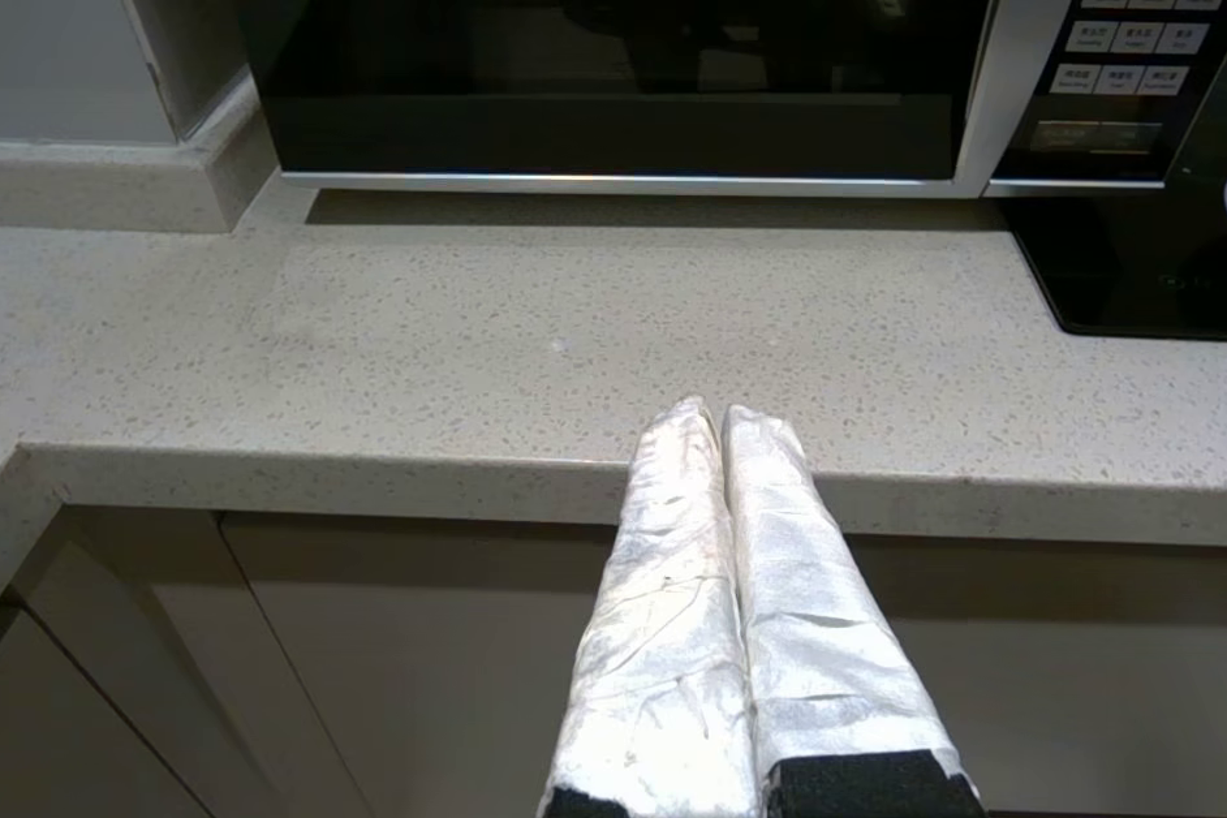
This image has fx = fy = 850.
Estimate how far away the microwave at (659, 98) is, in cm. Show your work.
Physical size ≈ 47.7 cm
Edge pixels: (261, 98), (1204, 98)
Apparent size = 1204 - 261 = 943 px
Distance from the camera = focal length · physical size / apparent size = 850 · 47.7 / 943 = 43.0 cm
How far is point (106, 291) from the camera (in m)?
0.43
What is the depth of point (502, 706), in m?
0.52
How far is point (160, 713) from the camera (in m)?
0.50
